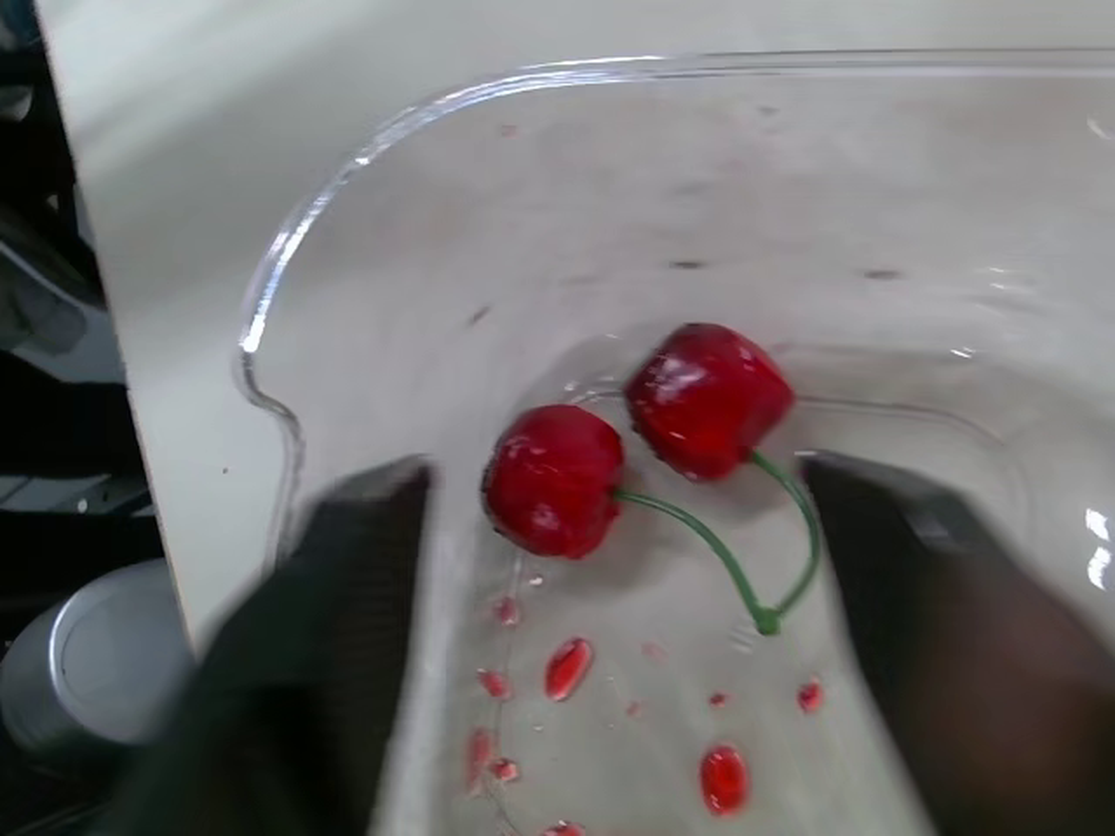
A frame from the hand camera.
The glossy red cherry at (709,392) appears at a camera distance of 0.129 m.
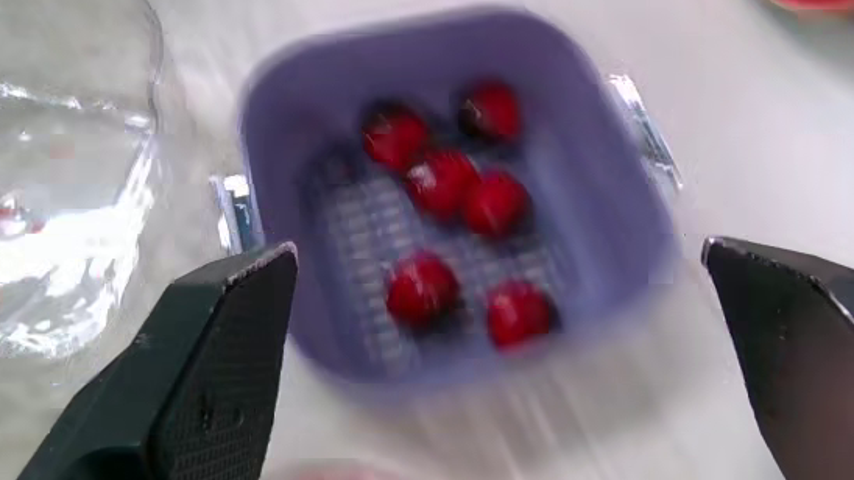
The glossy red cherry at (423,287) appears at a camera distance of 0.252 m.
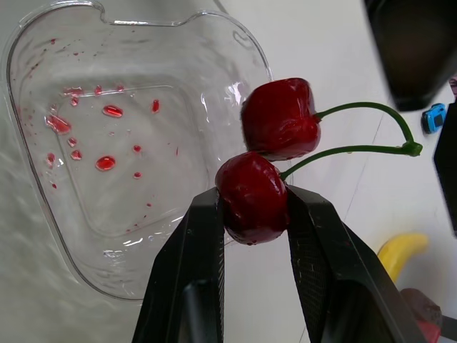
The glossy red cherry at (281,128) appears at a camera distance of 0.096 m.
